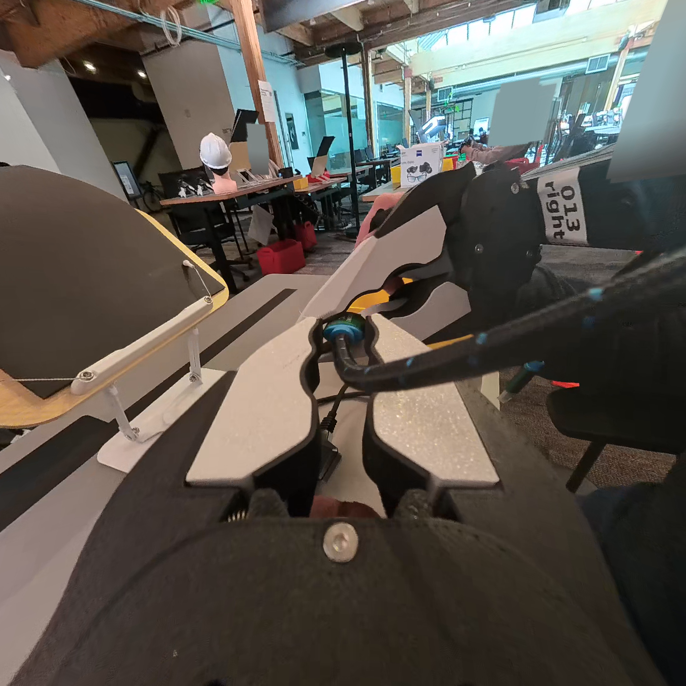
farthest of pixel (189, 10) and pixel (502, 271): Pixel (189, 10).
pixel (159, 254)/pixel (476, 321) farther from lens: Pixel (159, 254).
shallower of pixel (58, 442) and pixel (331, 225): Pixel (58, 442).
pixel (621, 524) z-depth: 0.27 meters.
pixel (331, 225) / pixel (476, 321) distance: 4.63 meters.
